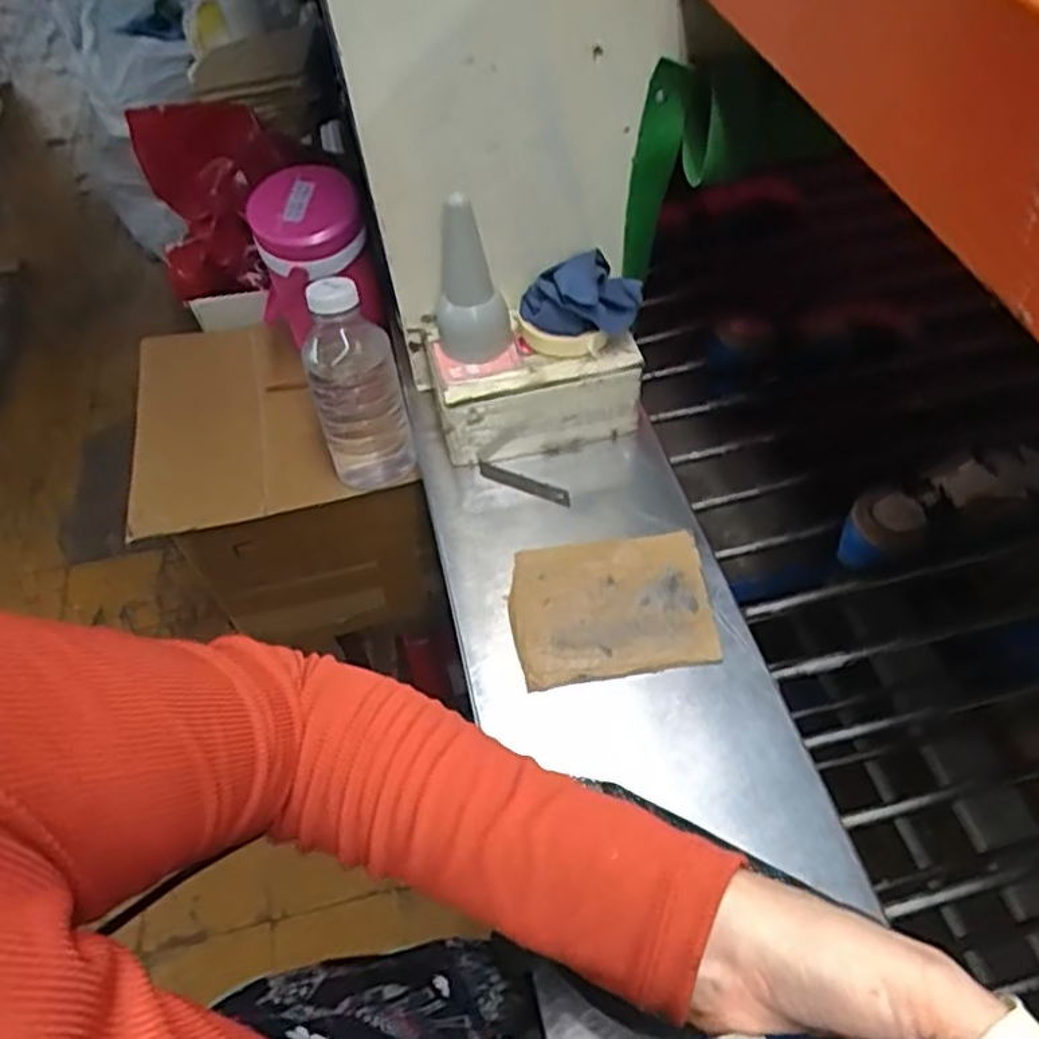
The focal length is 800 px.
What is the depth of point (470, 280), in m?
0.691
